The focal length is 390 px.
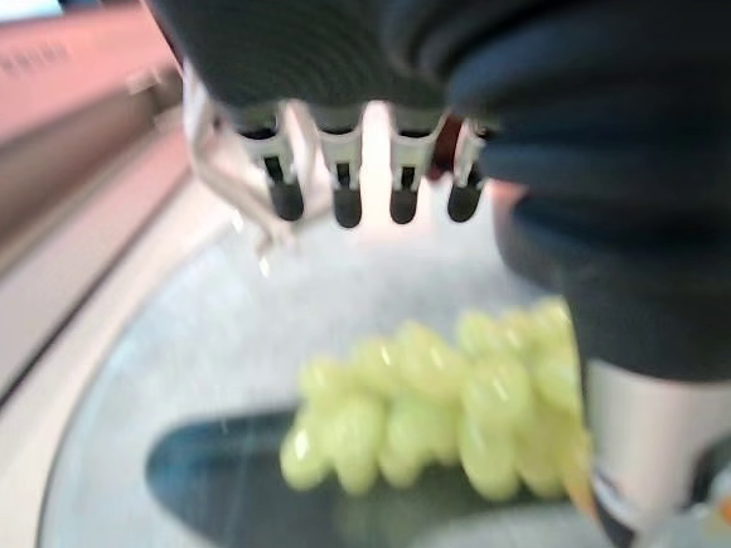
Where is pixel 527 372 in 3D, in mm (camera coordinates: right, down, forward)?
(62, 38, 145)

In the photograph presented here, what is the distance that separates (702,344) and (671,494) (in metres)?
0.033

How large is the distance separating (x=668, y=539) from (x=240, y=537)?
169 millimetres

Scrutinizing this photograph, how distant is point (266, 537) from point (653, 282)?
7.85 inches

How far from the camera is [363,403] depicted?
0.172 metres

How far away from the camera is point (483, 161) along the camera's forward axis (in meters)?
0.067

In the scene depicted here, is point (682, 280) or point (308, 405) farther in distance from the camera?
point (308, 405)

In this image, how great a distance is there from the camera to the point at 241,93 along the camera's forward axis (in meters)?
0.093

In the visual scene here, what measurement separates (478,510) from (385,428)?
0.061m

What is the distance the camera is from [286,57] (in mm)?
82

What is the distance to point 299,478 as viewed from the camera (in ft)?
0.534

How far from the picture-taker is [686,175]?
0.042m

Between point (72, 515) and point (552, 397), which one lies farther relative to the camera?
point (72, 515)

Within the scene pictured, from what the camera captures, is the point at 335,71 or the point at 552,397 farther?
the point at 552,397

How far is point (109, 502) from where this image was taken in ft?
0.650

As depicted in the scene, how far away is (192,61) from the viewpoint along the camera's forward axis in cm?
8.7

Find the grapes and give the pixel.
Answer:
[443,405]

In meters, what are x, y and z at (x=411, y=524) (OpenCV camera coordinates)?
(0.022, 0.120, 0.177)
